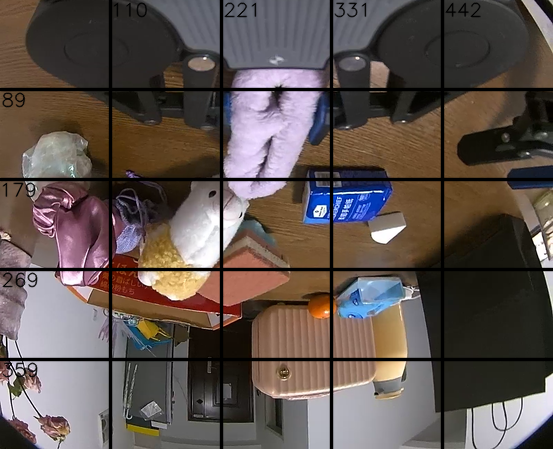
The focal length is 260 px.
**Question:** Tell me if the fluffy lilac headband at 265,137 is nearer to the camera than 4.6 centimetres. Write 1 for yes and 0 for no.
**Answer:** 0

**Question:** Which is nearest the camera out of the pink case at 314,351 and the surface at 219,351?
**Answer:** the pink case at 314,351

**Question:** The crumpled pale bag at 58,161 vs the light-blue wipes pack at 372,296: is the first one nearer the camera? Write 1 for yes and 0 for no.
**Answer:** 1

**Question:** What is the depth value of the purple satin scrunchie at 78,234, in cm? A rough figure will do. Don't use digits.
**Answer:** fifteen centimetres

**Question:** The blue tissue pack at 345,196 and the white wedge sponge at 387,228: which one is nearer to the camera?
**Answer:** the blue tissue pack

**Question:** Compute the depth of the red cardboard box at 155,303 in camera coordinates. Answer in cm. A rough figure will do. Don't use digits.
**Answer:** thirty-five centimetres

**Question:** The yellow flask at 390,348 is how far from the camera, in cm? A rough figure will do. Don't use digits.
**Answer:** fifty-eight centimetres

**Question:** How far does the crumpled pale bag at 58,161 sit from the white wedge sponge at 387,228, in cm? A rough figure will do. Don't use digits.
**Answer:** thirty-three centimetres

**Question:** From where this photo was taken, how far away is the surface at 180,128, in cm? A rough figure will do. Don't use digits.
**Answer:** eighteen centimetres

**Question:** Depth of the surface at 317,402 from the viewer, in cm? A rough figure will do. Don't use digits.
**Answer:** two hundred twelve centimetres

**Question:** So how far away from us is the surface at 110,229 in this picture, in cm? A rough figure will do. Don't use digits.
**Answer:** seventeen centimetres

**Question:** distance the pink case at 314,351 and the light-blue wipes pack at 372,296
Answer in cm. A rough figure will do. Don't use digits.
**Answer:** twenty-one centimetres

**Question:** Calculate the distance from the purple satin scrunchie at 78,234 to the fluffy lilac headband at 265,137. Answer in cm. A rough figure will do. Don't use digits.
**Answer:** sixteen centimetres

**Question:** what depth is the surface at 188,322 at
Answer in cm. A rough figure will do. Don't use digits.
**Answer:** fifty-five centimetres

